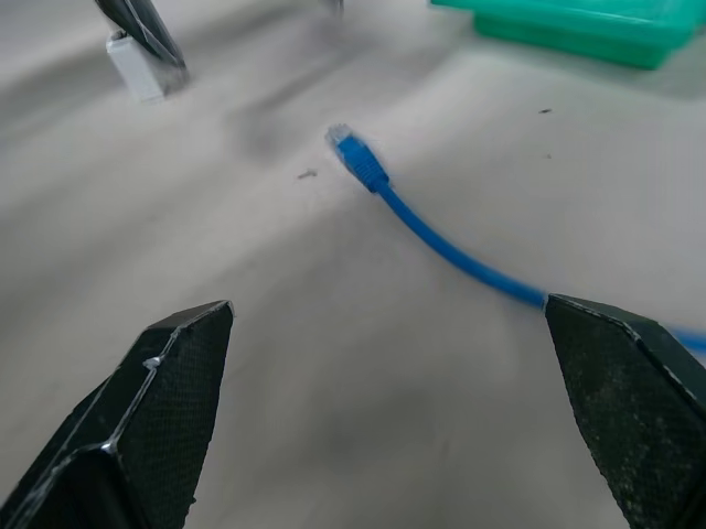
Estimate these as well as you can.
(1) How far off is pixel (205, 323) from whoever took this picture in cm? A rough figure will do. Say it as you would aloud.
Solution: Nine centimetres.
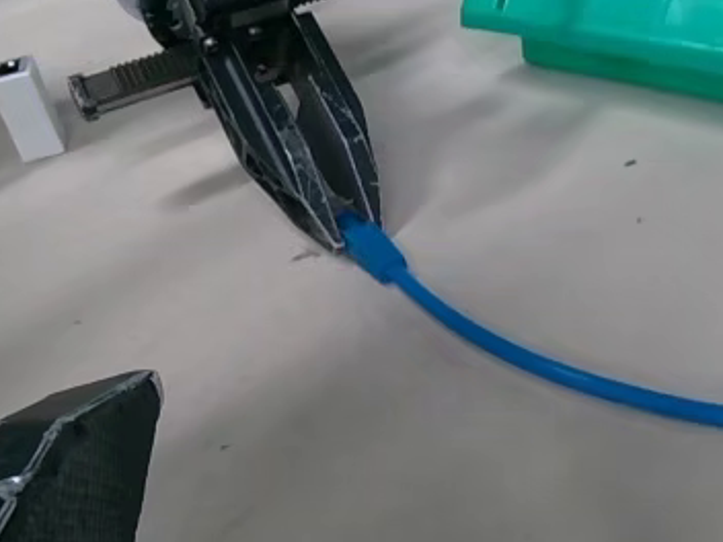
(2) How far off is pixel (448, 255) from whoever took this picture in cm? A rough figure will do. Say it as you would aloud.
Solution: Twenty-three centimetres.
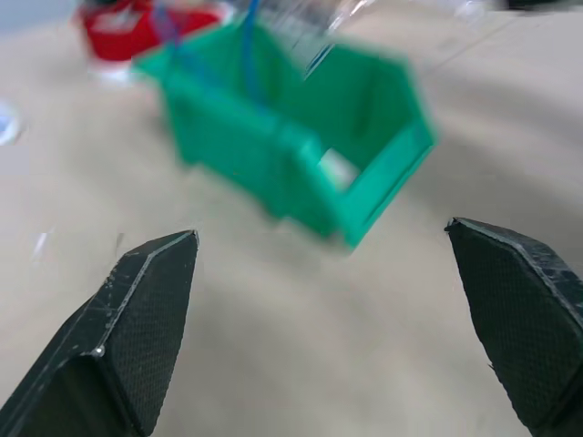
(3) How far off is pixel (479, 294) from whoever took this picture in cm? A rough figure will do. Say it as you would aloud.
Solution: Eight centimetres.
